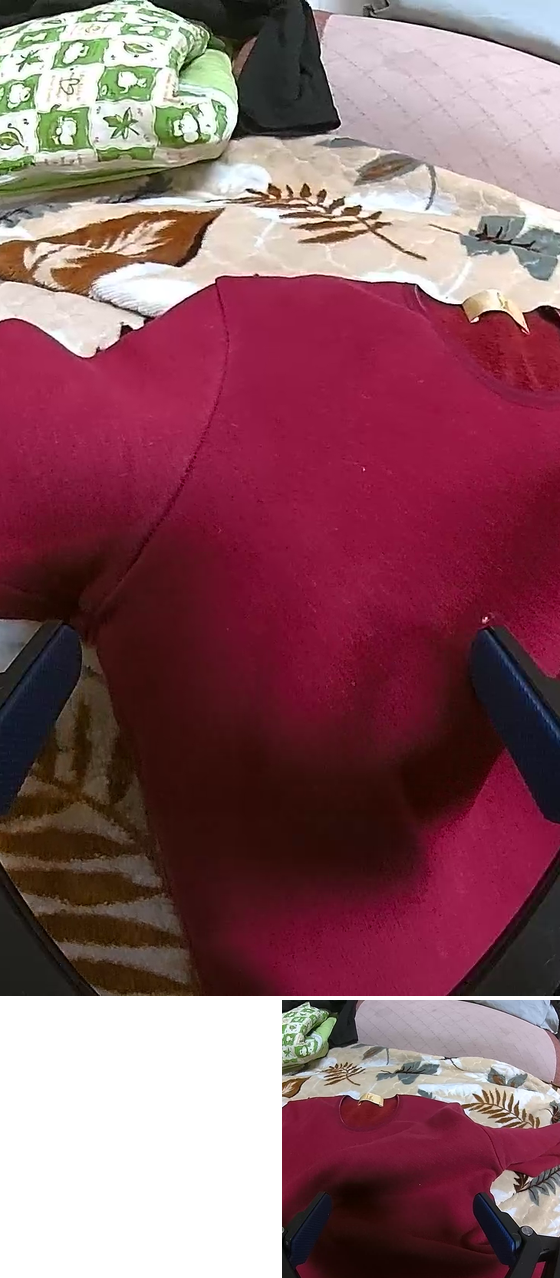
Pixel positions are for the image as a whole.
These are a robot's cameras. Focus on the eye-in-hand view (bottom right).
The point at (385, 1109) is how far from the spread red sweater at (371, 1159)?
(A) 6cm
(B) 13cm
(B) 13cm
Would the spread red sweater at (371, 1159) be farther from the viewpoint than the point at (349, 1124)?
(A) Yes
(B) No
(B) No
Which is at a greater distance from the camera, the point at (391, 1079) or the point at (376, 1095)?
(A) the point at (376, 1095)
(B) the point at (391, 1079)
(B) the point at (391, 1079)
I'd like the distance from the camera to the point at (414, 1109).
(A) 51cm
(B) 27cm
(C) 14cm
(B) 27cm
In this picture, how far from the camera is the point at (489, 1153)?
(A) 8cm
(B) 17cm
(B) 17cm
